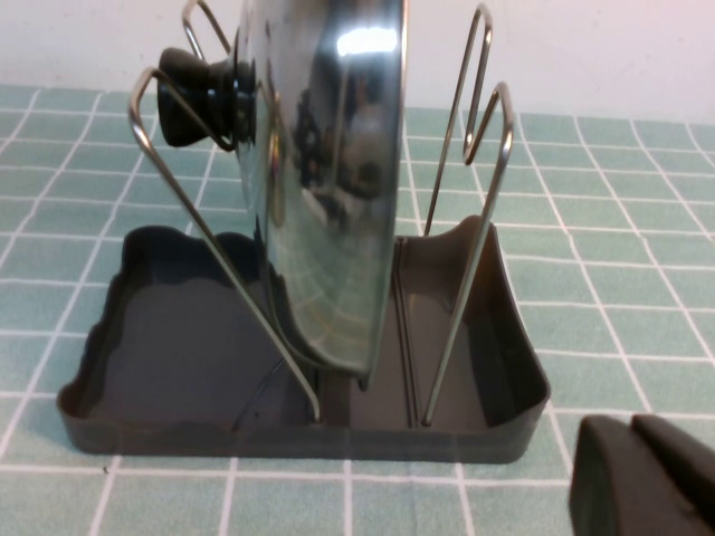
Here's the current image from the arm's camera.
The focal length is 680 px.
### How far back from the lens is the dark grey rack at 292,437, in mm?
289 millimeters from the camera.

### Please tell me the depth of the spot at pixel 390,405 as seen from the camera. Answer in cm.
Estimated at 32.8 centimeters.

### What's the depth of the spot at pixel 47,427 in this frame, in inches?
About 11.7 inches.

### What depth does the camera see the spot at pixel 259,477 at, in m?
Around 0.289 meters.

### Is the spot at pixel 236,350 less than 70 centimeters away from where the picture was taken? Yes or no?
Yes.

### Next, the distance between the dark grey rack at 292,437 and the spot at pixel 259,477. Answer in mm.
Just about 22 millimeters.

